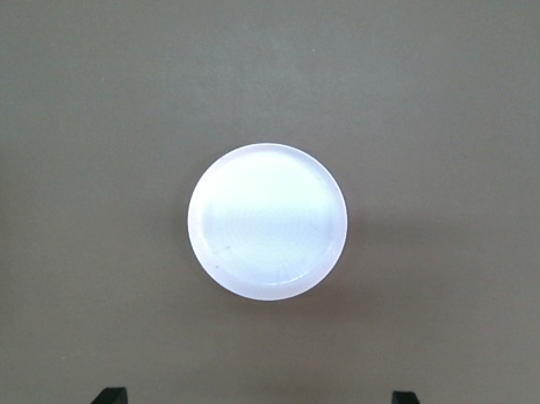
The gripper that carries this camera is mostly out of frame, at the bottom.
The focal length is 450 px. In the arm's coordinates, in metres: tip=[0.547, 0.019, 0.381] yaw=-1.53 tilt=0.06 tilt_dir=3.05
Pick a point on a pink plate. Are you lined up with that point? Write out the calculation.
Pink plate: pixel (266, 221)
Going straight down, the gripper lands at: (283, 232)
Offset right in the image ≈ -0.019 m
Offset up in the image ≈ 0.014 m
Image right, in the arm's axes = (cos(yaw), sin(yaw)) = (cos(-1.53), sin(-1.53)) = (0.041, -0.999)
Image up, in the arm's axes = (-sin(yaw), cos(yaw)) = (0.999, 0.041)
Move = offset right · image right + offset up · image up = -0.019 · (0.041, -0.999) + 0.014 · (0.999, 0.041) = (0.013, 0.020) m
New position = tip + move = (0.547, 0.019) + (0.013, 0.020) = (0.560, 0.039) m
Length of the move = √(0.013² + 0.020²) = 0.024 m
Lined up (within 0.02 m)? 0.024 ≥ 0.02, so no
